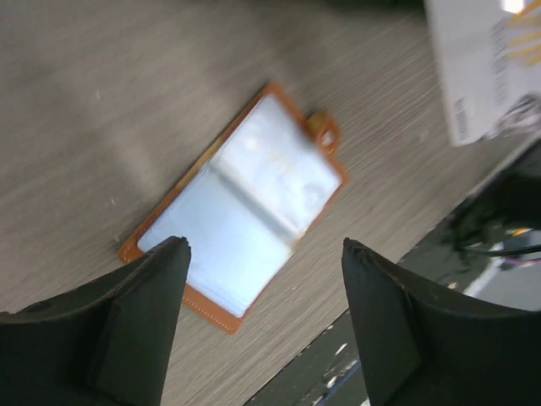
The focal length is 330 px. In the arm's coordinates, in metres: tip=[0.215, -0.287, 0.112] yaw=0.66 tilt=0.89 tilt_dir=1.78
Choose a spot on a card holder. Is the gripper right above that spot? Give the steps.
Card holder: pixel (319, 127)
Where the gripper would land: (204, 220)
Error right in the picture ≈ 0.082 m
Error up in the picture ≈ 0.064 m
Picture right, in the arm's axes = (cos(yaw), sin(yaw)) = (cos(0.66), sin(0.66)) = (0.790, 0.613)
Picture up, in the arm's axes = (-sin(yaw), cos(yaw)) = (-0.613, 0.790)
Move = error right × picture right + error up × picture up = 0.082 × (0.790, 0.613) + 0.064 × (-0.613, 0.790) = (0.026, 0.101) m
Goal = tip + move = (0.215, -0.287) + (0.026, 0.101) = (0.241, -0.186) m
Length of the move = √(0.026² + 0.101²) = 0.104 m
Lined up (within 0.02 m)? 0.104 ≥ 0.02, so no
